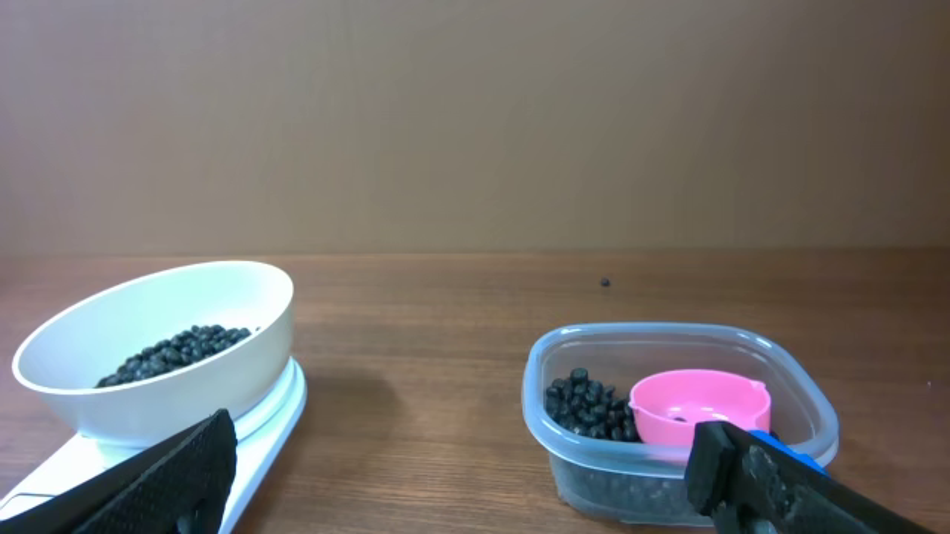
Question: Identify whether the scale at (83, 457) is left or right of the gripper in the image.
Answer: left

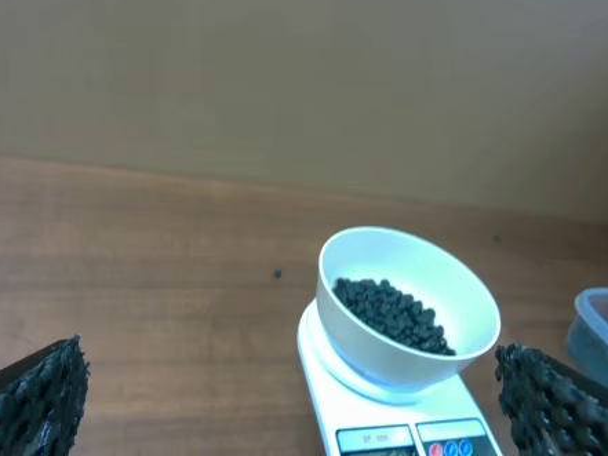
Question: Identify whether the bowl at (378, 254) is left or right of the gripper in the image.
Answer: right

